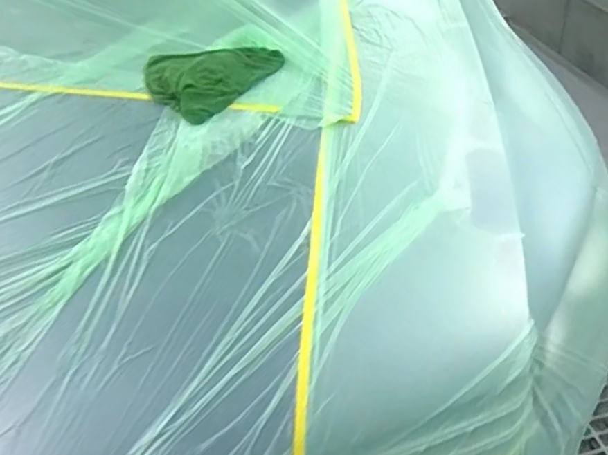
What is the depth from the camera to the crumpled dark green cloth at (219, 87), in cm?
97.5
